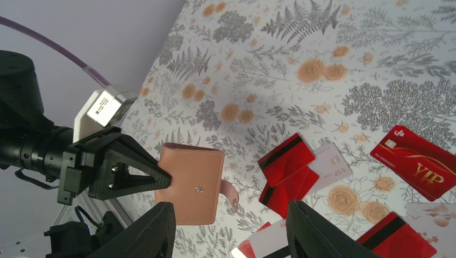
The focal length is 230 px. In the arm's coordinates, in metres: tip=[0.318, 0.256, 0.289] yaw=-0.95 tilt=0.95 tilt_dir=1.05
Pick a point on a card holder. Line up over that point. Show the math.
Card holder: at (192, 163)
Where the gripper would land: (340, 222)
Offset right in the picture ≈ -0.127 m
Offset up in the picture ≈ 0.064 m
Picture right, in the arm's axes = (cos(yaw), sin(yaw)) = (cos(-0.95), sin(-0.95)) = (0.582, -0.813)
Picture up, in the arm's axes = (-sin(yaw), cos(yaw)) = (0.813, 0.582)
Move = offset right × picture right + offset up × picture up = -0.127 × (0.582, -0.813) + 0.064 × (0.813, 0.582) = (-0.022, 0.140) m
New position = tip + move = (0.318, 0.256) + (-0.022, 0.140) = (0.296, 0.396) m
Length of the move = √((-0.022)² + 0.140²) = 0.142 m
Lined up to begin with (within 0.02 m)? 0.142 ≥ 0.02, so no
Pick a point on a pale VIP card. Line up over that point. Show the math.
Pale VIP card: at (329, 166)
Where the gripper would land: (340, 222)
Offset right in the picture ≈ -0.001 m
Offset up in the picture ≈ 0.077 m
Picture right, in the arm's axes = (cos(yaw), sin(yaw)) = (cos(-0.95), sin(-0.95)) = (0.582, -0.813)
Picture up, in the arm's axes = (-sin(yaw), cos(yaw)) = (0.813, 0.582)
Move = offset right × picture right + offset up × picture up = -0.001 × (0.582, -0.813) + 0.077 × (0.813, 0.582) = (0.062, 0.046) m
New position = tip + move = (0.318, 0.256) + (0.062, 0.046) = (0.380, 0.302) m
Length of the move = √(0.062² + 0.046²) = 0.077 m
Lined up to begin with (within 0.02 m)? 0.077 ≥ 0.02, so no
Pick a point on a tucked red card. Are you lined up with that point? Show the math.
Tucked red card: at (421, 162)
Where the gripper would land: (340, 222)
Offset right in the picture ≈ 0.106 m
Offset up in the picture ≈ 0.068 m
Picture right, in the arm's axes = (cos(yaw), sin(yaw)) = (cos(-0.95), sin(-0.95)) = (0.582, -0.813)
Picture up, in the arm's axes = (-sin(yaw), cos(yaw)) = (0.813, 0.582)
Move = offset right × picture right + offset up × picture up = 0.106 × (0.582, -0.813) + 0.068 × (0.813, 0.582) = (0.117, -0.047) m
New position = tip + move = (0.318, 0.256) + (0.117, -0.047) = (0.435, 0.209) m
Length of the move = √(0.117² + (-0.047)²) = 0.126 m
Lined up (within 0.02 m)? 0.126 ≥ 0.02, so no
